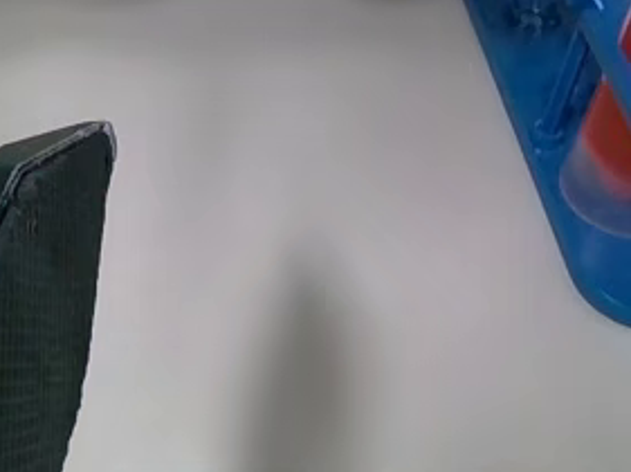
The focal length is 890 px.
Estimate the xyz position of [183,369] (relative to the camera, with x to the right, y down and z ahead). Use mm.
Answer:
(-24, 24, 168)

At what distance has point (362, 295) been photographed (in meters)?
0.18

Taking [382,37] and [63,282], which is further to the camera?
[382,37]

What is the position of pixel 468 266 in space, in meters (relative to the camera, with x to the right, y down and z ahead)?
(0.033, 0.006, 0.193)

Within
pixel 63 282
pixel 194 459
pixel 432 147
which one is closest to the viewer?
pixel 63 282

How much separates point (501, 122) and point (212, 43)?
3.07 inches

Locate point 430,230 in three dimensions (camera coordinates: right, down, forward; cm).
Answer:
(2.6, -0.2, 19.8)

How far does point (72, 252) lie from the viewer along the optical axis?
0.298 feet

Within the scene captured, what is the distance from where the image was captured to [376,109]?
222 millimetres

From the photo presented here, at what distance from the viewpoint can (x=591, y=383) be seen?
17.8 cm

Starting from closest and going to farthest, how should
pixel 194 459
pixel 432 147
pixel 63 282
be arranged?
pixel 63 282, pixel 194 459, pixel 432 147

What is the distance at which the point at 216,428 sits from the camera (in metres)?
0.16

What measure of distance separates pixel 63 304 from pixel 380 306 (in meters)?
0.10

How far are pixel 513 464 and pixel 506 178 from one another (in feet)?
0.24

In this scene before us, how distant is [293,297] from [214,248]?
20mm

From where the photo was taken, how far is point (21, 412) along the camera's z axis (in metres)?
0.08

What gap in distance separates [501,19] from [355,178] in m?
0.07

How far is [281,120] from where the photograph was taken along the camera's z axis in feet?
0.71

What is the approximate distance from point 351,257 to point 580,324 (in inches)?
1.94

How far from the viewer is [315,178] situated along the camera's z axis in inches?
8.05

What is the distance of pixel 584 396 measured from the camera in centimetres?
17.6

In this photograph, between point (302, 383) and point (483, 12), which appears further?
point (483, 12)
